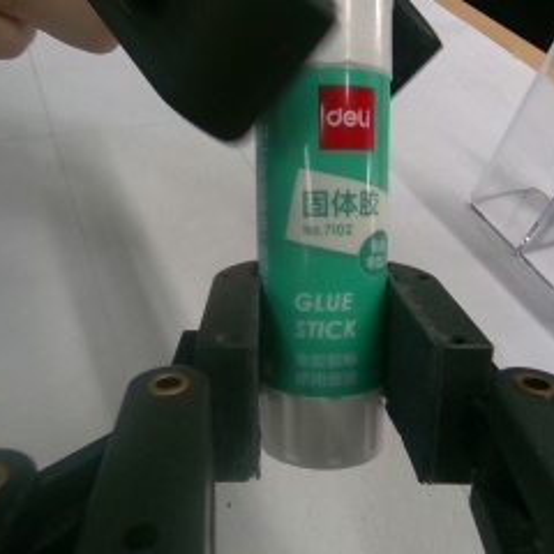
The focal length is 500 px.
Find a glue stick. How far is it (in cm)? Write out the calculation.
Position in the image: (328, 255)
Opposite edges: (259, 232), (386, 235)
Span in pixels = sqrt((386 - 259)^2 + (235 - 232)^2) = 127 px
Physical span: about 2.2 cm
Distance = focal length * physical span / span in pixels = 500 * 2.2 / 127 = 8.7 cm
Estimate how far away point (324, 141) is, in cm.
8.2
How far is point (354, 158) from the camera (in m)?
0.084
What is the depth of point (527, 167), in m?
0.240
